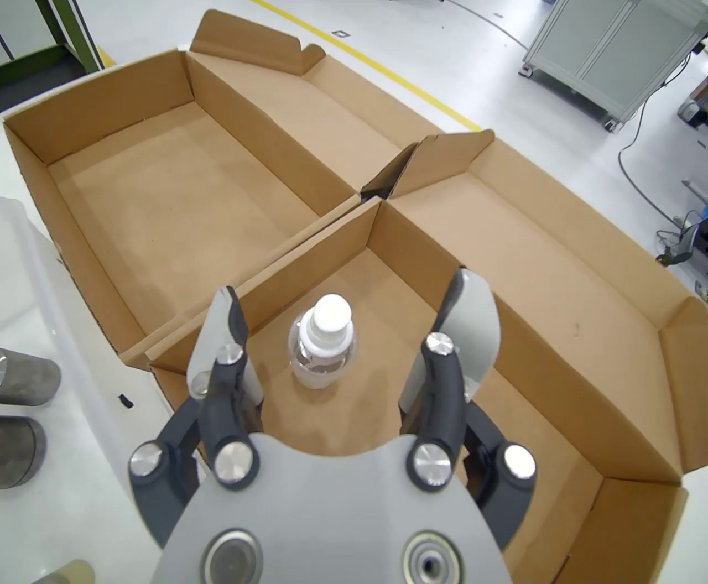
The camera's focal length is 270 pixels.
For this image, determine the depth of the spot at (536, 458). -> approximately 21.1 centimeters
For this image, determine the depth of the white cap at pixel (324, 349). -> approximately 12.0 centimeters
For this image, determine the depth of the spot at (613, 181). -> approximately 142.8 centimeters
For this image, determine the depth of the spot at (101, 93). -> approximately 28.0 centimeters
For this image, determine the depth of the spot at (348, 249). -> approximately 25.4 centimeters
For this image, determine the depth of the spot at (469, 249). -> approximately 22.5 centimeters
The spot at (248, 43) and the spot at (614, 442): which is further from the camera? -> the spot at (248, 43)
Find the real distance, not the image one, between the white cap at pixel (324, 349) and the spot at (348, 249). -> approximately 14.8 centimeters
